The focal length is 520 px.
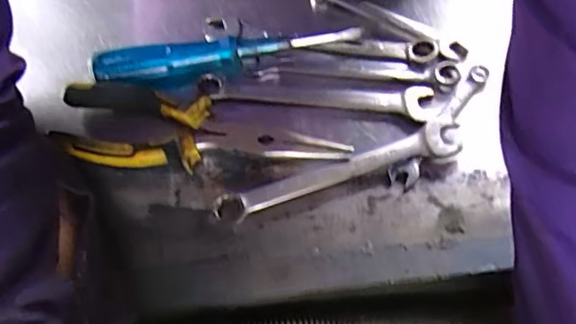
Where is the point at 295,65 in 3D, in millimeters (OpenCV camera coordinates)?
(6, -71, 387)

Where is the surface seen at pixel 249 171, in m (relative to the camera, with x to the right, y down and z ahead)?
(-0.025, 0.006, 0.350)

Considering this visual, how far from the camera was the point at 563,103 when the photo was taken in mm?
183

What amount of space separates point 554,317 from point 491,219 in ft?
0.346

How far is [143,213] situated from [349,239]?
0.135 metres

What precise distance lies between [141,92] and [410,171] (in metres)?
0.208

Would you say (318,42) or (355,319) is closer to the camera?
(355,319)

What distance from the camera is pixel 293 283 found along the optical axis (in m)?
0.323

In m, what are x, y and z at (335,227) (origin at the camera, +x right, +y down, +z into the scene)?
(0.031, 0.042, 0.334)

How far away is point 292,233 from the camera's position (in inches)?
13.17

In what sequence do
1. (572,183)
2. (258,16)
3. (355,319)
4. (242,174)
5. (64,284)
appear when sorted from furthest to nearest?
(258,16), (242,174), (355,319), (64,284), (572,183)

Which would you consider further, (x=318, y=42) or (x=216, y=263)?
(x=318, y=42)

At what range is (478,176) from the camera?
0.343m

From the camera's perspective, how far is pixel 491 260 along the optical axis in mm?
317

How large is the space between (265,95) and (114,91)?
0.112 meters

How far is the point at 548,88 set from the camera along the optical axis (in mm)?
187

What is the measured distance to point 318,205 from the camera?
34.2 cm

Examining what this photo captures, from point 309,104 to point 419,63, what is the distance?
0.085 metres

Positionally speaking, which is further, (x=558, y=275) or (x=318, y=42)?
(x=318, y=42)

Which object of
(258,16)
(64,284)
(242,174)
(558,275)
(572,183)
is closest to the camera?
(572,183)

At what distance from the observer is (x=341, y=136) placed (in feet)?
1.188

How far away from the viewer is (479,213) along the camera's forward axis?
33.4 cm

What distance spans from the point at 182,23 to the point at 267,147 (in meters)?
0.138
